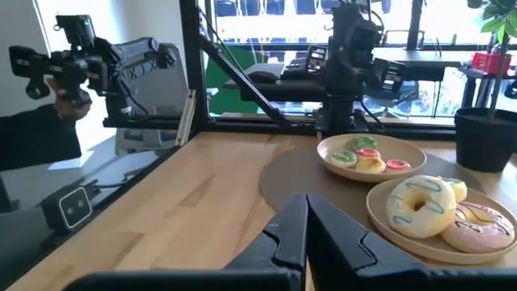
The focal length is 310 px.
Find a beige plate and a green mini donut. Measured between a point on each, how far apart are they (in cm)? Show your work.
Beige plate: at (394, 149), depth ≈ 63.8 cm
Green mini donut: at (343, 158), depth ≈ 58.7 cm
Difference in the image plane ≈ 11.7 cm
Depth difference = 63.8 - 58.7 = 5.1 cm
Distance = √(difference in the image plane² + depth difference²) = √(11.7² + 5.1²) = 12.8 cm
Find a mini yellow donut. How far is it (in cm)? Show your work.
Location: (422, 203)
Edges: (421, 176), (421, 238)
Span in pixels = 238 - 176 = 62 px
True span ≈ 7.9 cm
Depth = focal length · true span / span in pixels = 310 · 7.9 / 62 = 39.5 cm
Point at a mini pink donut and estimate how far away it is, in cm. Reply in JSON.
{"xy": [479, 233], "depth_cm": 35.5}
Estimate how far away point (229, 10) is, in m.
3.515
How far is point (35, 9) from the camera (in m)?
2.054
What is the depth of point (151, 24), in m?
2.782
